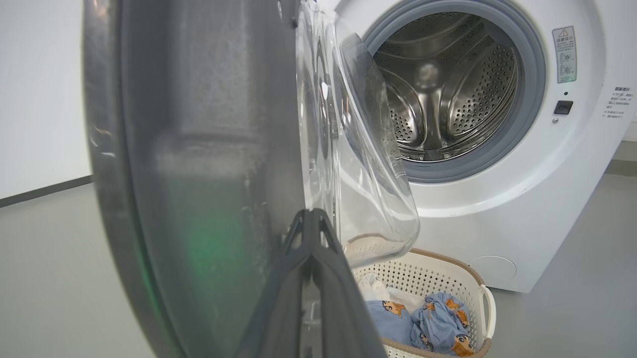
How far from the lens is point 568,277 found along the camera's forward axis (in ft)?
1.96

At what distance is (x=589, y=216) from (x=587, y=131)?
26.02 inches

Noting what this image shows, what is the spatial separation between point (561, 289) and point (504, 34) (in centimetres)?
62.2

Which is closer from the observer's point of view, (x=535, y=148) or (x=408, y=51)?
(x=535, y=148)

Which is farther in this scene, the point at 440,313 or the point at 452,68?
the point at 452,68

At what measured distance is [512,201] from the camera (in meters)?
0.45

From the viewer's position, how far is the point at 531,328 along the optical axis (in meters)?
0.50

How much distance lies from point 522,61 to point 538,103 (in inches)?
2.90

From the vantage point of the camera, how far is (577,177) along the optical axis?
0.39 m

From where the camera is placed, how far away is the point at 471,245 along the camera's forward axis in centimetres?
52.8

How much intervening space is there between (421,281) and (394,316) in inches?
4.88

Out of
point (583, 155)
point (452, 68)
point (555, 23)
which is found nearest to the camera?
point (555, 23)

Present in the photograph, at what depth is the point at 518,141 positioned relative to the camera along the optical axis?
0.41 m

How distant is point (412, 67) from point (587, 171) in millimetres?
461

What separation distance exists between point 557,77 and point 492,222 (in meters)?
0.28

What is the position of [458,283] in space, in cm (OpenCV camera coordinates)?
(29.7, 23.0, 51.8)

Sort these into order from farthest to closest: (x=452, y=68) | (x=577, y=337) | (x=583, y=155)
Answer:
(x=452, y=68), (x=577, y=337), (x=583, y=155)

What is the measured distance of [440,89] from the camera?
689 mm

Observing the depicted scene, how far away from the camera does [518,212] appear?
1.495 feet

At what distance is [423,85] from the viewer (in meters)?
0.70

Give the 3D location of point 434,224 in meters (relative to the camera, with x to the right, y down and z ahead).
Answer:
(0.251, 0.106, 0.530)

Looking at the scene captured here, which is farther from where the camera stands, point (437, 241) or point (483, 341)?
point (437, 241)

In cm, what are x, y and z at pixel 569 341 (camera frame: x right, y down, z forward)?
(51.5, 34.0, 47.0)
